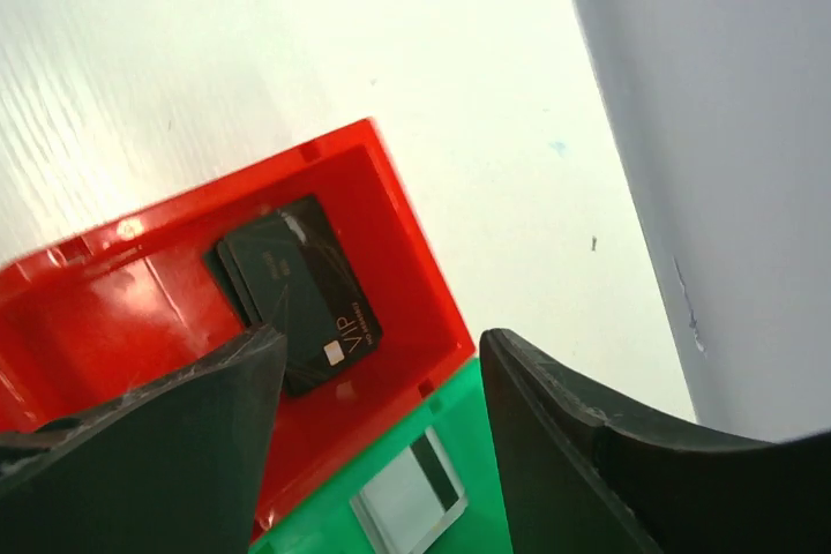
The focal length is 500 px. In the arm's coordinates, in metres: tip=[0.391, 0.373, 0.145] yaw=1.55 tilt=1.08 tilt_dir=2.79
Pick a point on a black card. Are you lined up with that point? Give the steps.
Black card: pixel (302, 293)
Going straight down, the gripper lands at: (254, 334)
Error right in the picture ≈ 0.019 m
Error up in the picture ≈ 0.020 m
Picture right, in the arm's axes = (cos(yaw), sin(yaw)) = (cos(1.55), sin(1.55)) = (0.021, 1.000)
Picture up, in the arm's axes = (-sin(yaw), cos(yaw)) = (-1.000, 0.021)
Move = error right * picture right + error up * picture up = 0.019 * (0.021, 1.000) + 0.020 * (-1.000, 0.021) = (-0.020, 0.019) m
New position = tip + move = (0.391, 0.373) + (-0.020, 0.019) = (0.371, 0.392) m
Length of the move = sqrt((-0.020)^2 + 0.019^2) = 0.028 m
Lined up (within 0.02 m)? 0.028 >= 0.02, so no
